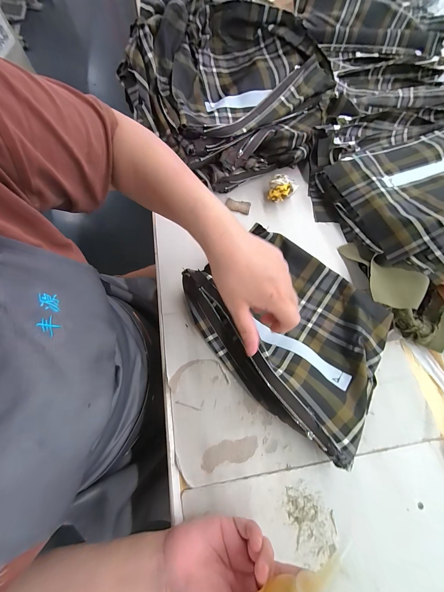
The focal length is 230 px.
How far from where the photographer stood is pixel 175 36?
1.332 feet

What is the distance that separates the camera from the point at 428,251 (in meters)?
0.366

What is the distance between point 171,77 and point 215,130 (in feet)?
0.383

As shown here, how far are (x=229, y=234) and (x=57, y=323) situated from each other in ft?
0.582

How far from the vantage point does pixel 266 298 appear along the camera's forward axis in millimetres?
234

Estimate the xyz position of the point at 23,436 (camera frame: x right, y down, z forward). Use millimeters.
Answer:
(-155, 110, 165)

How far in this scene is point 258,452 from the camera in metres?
0.288

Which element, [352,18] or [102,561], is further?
[352,18]

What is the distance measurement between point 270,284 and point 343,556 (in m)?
0.330

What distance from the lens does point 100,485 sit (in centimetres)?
31.5

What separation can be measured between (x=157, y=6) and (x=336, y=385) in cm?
66.3

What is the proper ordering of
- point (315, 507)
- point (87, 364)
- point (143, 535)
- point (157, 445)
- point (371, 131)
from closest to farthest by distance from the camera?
point (87, 364) < point (143, 535) < point (315, 507) < point (157, 445) < point (371, 131)

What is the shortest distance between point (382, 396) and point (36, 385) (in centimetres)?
42.4

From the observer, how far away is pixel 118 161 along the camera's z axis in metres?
0.260

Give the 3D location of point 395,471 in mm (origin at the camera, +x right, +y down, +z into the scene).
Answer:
(228, 232, 292)

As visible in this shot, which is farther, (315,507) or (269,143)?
(269,143)

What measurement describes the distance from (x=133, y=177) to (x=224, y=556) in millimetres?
424

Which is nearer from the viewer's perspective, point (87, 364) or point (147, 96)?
point (87, 364)

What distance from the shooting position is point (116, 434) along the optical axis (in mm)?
295

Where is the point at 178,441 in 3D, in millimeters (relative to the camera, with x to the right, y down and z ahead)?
(-57, 192, 284)

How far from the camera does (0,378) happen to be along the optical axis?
0.158m

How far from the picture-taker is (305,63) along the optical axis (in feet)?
1.551

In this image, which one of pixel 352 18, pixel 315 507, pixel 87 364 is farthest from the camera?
pixel 352 18
